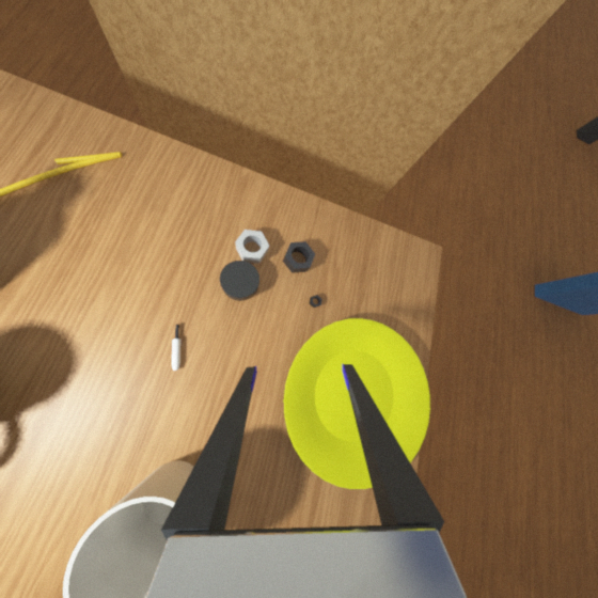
The plug @ 176,349 is how far from the camera? Roughly is fine. Tell me briefly.
Roughly 263 millimetres from the viewpoint.

the depth at the nut @ 318,299? Roughly is fine. Tell me briefly.
318 millimetres or so.

Who is nearer to the camera, the cup @ 126,539 or the point at 13,274? Tell me briefly.
Going with the cup @ 126,539.

